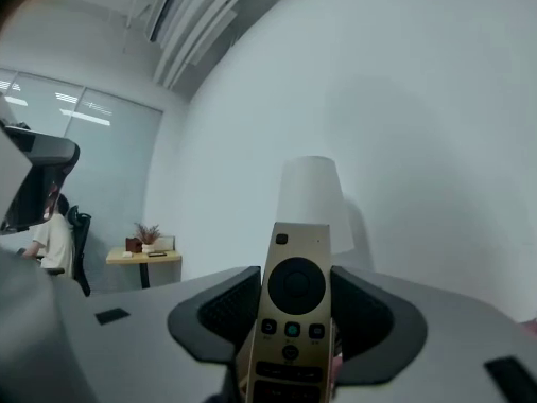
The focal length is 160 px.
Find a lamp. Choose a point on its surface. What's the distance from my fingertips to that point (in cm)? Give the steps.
Where the fingertips would meet: at (283, 264), depth ≈ 10.7 cm
Lamp: at (310, 194), depth ≈ 26.6 cm
Forward = object depth - fingertip depth = 26.6 - 10.7 = 15.9 cm
Right of the fingertips ≈ 3.5 cm
Down from the fingertips ≈ -4.4 cm
Distance = √(forward² + right² + down²) = √(15.9² + 3.5² + (-4.4)²) = 16.9 cm
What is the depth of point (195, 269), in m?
0.921
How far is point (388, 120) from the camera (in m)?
0.339
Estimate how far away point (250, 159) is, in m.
0.660
